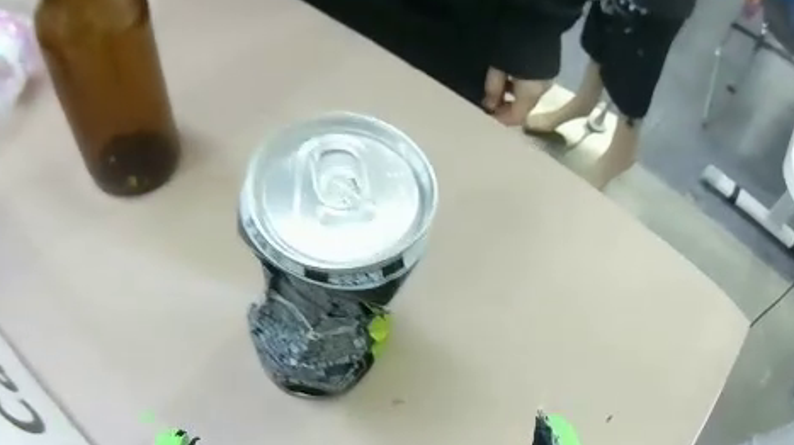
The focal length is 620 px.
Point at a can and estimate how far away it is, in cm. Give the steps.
Pixel: (339, 187)
Endpoints: (240, 227), (404, 277)
Apparent span = sqrt((404 - 240)^2 + (277 - 227)^2) = 171 px
Real span: about 4.9 cm
Depth = focal length * real span / apparent span = 620 * 4.9 / 171 = 17.8 cm
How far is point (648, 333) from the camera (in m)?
0.300
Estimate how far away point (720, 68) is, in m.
1.822
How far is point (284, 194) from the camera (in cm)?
17.3
